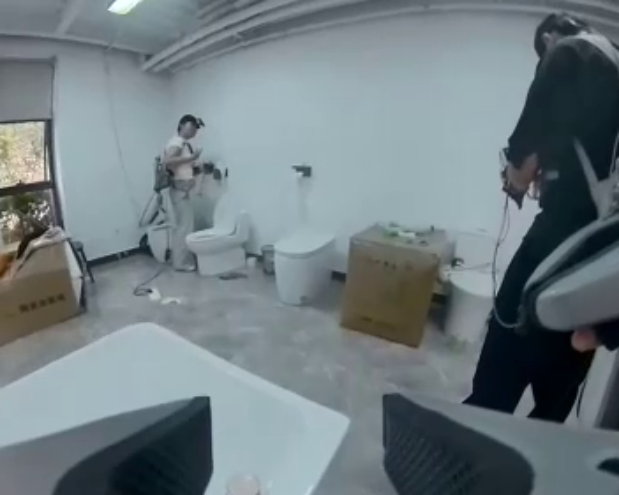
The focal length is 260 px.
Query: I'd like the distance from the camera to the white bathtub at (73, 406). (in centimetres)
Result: roughly 47 centimetres
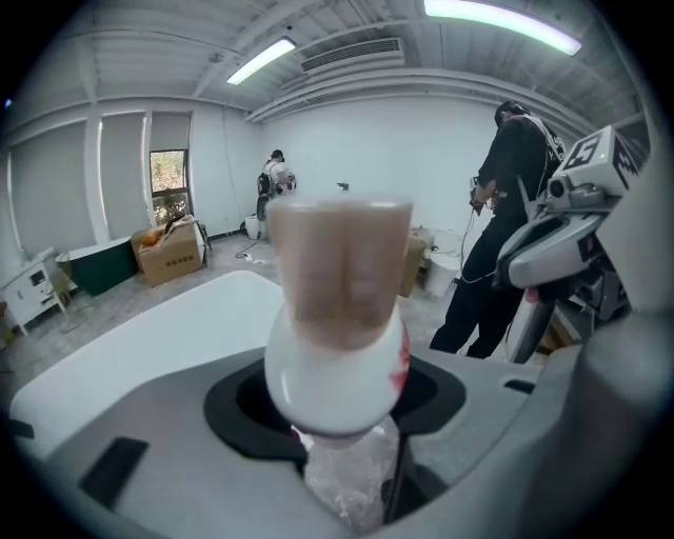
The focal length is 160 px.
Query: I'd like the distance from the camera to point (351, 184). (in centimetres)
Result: roughly 235 centimetres
